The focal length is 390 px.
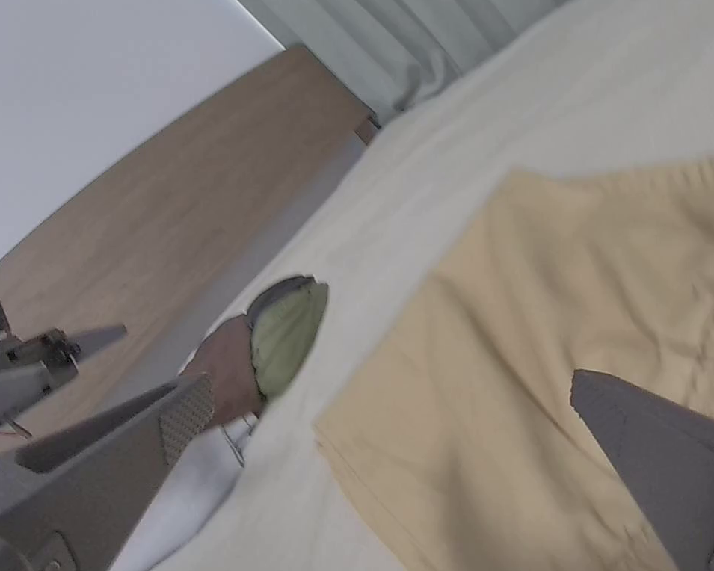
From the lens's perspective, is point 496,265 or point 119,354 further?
point 119,354

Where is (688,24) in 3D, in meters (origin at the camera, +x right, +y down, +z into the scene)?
(0.343, -0.246, 0.251)

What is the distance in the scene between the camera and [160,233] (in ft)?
3.079

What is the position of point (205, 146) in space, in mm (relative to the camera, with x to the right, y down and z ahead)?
(-440, -379, 1026)

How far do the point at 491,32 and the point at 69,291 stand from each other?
129.2 cm

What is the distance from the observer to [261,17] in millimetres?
1171

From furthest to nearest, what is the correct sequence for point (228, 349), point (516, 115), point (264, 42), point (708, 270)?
point (264, 42) > point (228, 349) > point (516, 115) > point (708, 270)

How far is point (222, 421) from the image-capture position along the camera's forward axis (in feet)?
1.415

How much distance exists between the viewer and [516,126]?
0.437 m

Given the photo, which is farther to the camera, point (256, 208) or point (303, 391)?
point (256, 208)

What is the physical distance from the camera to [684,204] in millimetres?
169

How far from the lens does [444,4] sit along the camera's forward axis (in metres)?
0.899

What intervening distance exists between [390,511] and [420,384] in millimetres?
64

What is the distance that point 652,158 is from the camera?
0.689 ft

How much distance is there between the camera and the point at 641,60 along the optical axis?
29.2 cm

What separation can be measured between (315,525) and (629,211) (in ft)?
0.921

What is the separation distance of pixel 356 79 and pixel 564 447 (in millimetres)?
1298

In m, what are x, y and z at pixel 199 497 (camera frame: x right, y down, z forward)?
(-0.155, 0.215, 0.367)

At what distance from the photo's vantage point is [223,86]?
1.071 meters

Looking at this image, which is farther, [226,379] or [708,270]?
[226,379]

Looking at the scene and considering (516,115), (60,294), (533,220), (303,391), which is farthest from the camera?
(60,294)

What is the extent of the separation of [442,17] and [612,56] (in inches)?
30.57

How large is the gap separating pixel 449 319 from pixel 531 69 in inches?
22.48
